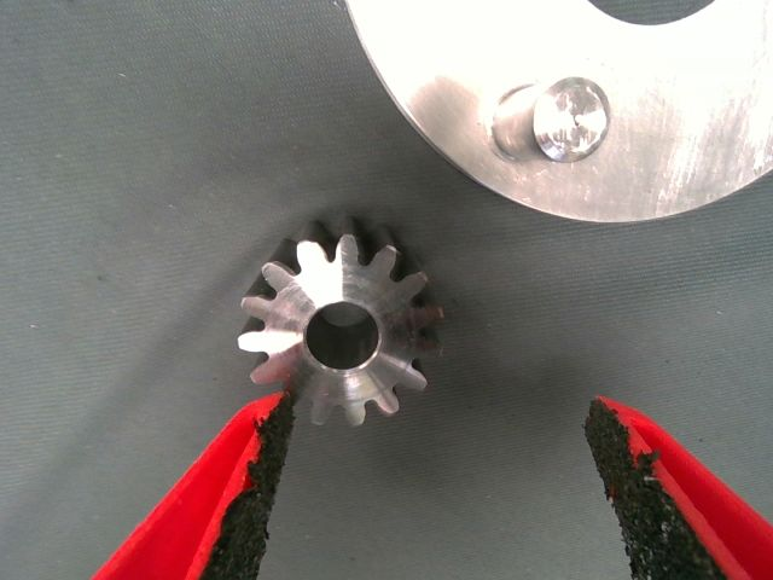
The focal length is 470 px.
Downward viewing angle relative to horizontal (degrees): 73 degrees
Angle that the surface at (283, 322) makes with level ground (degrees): 10 degrees
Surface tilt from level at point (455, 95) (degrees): 2 degrees
